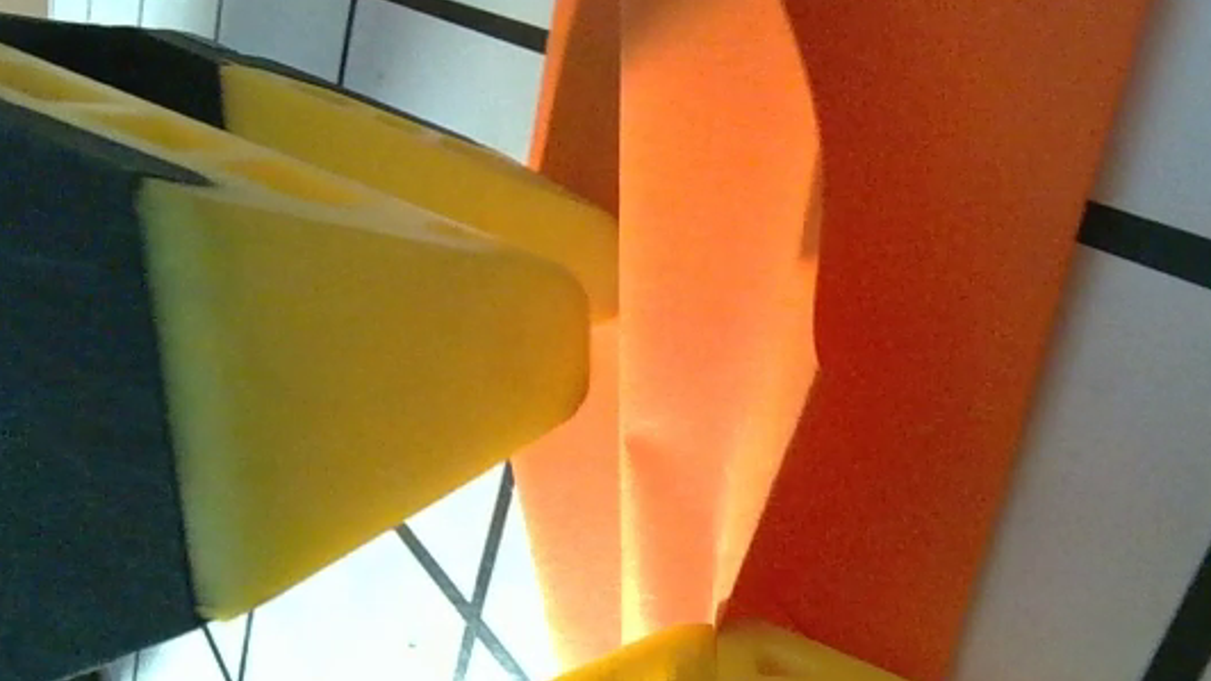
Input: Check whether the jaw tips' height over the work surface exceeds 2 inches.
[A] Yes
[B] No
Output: B
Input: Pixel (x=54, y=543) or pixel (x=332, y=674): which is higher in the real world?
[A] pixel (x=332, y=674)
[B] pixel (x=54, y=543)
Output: B
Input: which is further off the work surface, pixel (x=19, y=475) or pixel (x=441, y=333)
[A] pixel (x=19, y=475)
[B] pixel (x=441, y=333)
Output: A
